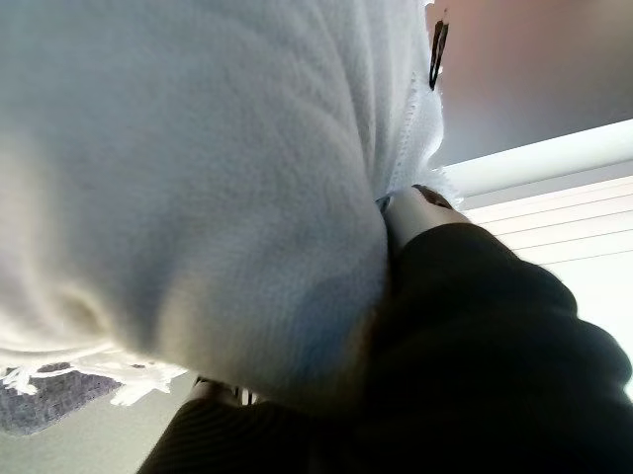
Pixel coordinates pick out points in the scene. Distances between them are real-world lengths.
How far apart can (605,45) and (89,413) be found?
1.60m

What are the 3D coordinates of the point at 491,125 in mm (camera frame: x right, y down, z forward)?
(507, -331, 870)

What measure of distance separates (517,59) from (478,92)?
0.13 meters

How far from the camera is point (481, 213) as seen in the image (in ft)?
4.57

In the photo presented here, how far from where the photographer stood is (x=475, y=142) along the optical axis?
2.894 feet

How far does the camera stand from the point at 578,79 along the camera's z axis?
815 millimetres

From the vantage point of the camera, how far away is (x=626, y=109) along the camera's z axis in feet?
2.60

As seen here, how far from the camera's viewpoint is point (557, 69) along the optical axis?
0.83m

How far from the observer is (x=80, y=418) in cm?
67.8

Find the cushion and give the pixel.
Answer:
(178, 179)

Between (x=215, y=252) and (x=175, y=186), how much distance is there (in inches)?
0.58

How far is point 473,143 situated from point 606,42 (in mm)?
418

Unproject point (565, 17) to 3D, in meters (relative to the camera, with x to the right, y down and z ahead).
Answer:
(0.690, -0.617, 0.818)

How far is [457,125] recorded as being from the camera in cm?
89.6

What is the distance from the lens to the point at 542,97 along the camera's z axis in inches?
32.97
